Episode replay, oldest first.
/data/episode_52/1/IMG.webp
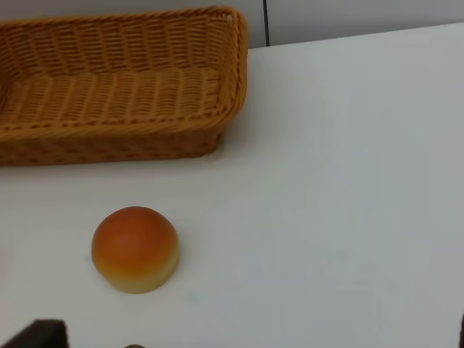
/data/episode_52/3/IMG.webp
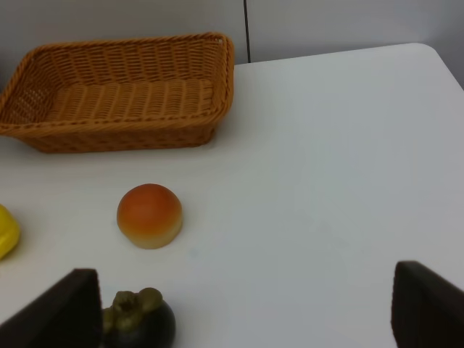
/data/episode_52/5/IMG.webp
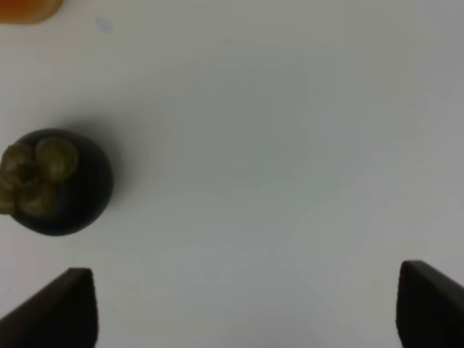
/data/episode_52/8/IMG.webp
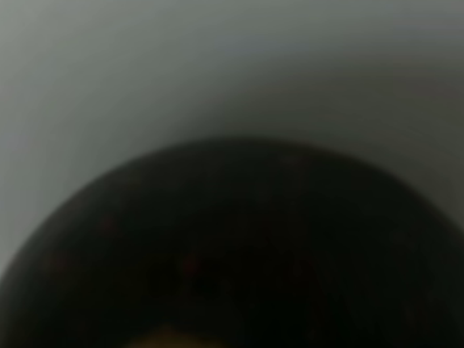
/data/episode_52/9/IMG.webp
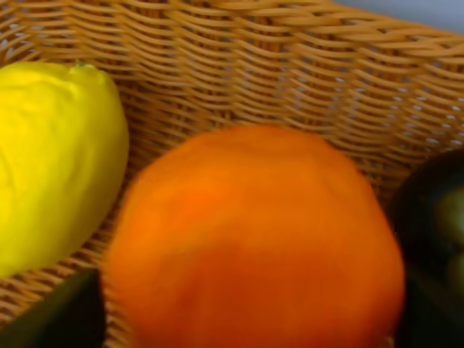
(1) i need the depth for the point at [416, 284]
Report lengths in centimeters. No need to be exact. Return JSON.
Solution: {"estimate_cm": 10}
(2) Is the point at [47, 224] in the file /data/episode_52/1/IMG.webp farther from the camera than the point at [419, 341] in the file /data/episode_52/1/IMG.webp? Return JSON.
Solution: {"estimate": true}
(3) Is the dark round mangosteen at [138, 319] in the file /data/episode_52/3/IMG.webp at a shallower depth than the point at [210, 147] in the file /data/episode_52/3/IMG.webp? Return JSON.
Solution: {"estimate": true}
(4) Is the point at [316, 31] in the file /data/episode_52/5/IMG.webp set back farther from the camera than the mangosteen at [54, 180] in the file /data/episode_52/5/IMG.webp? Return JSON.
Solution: {"estimate": true}
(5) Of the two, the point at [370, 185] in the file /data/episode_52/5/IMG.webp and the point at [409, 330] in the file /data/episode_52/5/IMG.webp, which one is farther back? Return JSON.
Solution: {"estimate": "point at [370, 185] in the file /data/episode_52/5/IMG.webp"}
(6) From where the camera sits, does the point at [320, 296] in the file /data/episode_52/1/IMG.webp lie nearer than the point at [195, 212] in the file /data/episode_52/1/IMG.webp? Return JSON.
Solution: {"estimate": true}
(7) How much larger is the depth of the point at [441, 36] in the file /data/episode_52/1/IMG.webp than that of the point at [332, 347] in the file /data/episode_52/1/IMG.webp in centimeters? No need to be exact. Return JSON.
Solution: {"estimate_cm": 26}
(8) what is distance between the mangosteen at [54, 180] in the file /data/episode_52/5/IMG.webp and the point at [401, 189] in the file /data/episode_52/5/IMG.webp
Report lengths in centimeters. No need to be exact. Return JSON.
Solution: {"estimate_cm": 22}
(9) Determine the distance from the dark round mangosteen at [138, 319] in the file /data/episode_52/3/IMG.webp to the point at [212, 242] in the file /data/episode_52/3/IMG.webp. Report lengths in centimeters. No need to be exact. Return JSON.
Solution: {"estimate_cm": 13}
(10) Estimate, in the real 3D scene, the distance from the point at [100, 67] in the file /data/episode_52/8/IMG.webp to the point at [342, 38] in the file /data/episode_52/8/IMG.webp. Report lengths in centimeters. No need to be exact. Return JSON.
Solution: {"estimate_cm": 3}
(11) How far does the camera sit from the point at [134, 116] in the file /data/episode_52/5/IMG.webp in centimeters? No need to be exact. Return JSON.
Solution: {"estimate_cm": 29}
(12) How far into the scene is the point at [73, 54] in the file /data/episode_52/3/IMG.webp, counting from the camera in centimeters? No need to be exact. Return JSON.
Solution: {"estimate_cm": 66}
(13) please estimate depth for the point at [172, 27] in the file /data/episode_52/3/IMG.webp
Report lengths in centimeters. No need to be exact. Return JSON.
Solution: {"estimate_cm": 69}
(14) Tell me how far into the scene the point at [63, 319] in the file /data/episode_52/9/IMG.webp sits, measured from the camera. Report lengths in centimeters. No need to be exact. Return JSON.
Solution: {"estimate_cm": 9}
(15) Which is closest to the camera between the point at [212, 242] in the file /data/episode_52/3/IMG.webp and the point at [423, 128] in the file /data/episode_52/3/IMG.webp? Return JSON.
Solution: {"estimate": "point at [212, 242] in the file /data/episode_52/3/IMG.webp"}
